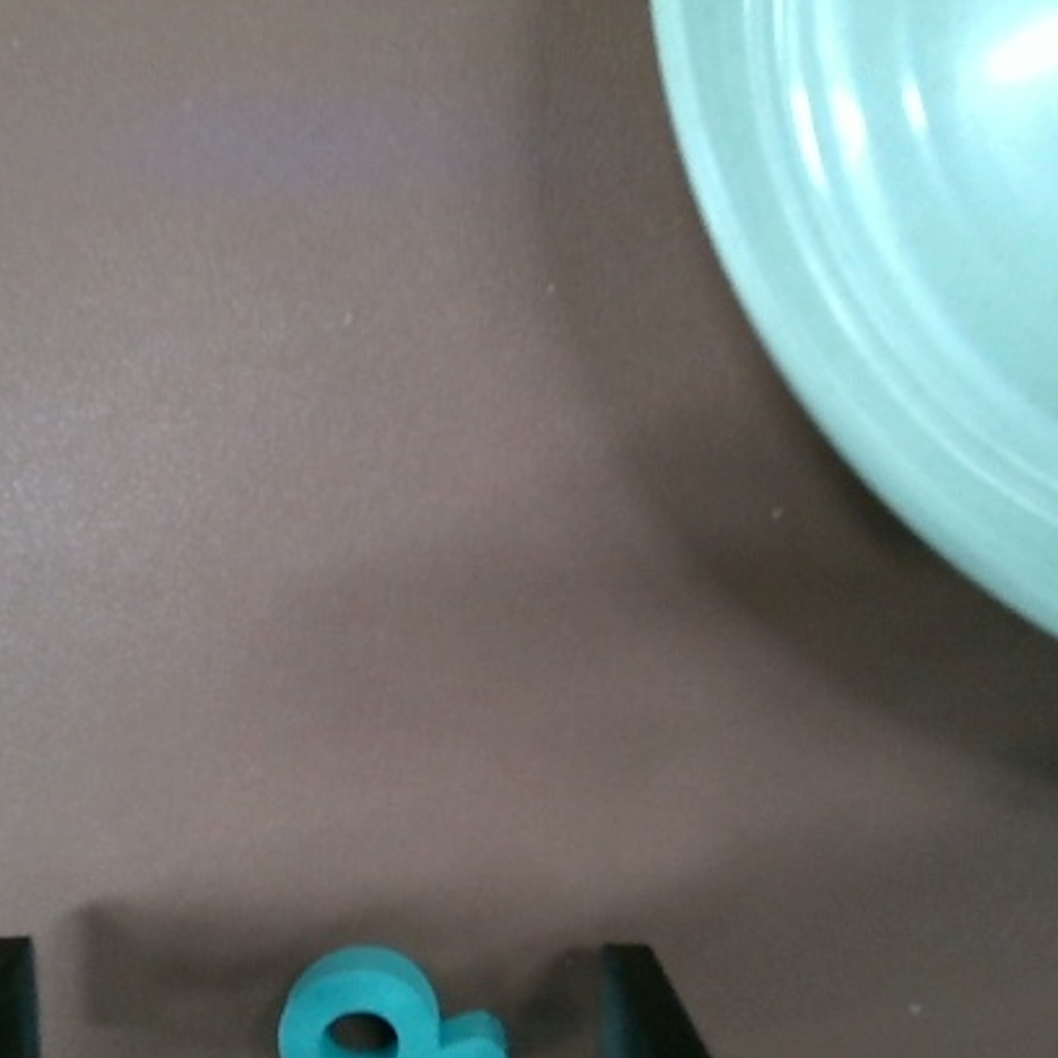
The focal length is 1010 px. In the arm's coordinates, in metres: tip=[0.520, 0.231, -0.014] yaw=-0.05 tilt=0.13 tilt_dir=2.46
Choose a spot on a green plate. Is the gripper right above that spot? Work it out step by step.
Green plate: pixel (963, 266)
Going straight down, the gripper lands at: (327, 970)
Offset right in the image ≈ 0.091 m
Offset up in the image ≈ 0.105 m
Image right, in the arm's axes = (cos(yaw), sin(yaw)) = (cos(-0.05), sin(-0.05)) = (0.999, -0.050)
Image up, in the arm's axes = (-sin(yaw), cos(yaw)) = (0.050, 0.999)
Move = offset right · image right + offset up · image up = 0.091 · (0.999, -0.050) + 0.105 · (0.050, 0.999) = (0.096, 0.100) m
Goal = tip + move = (0.520, 0.231) + (0.096, 0.100) = (0.616, 0.331) m
Distance to move = √(0.096² + 0.100²) = 0.139 m
Lined up (within 0.02 m)? 0.139 ≥ 0.02, so no
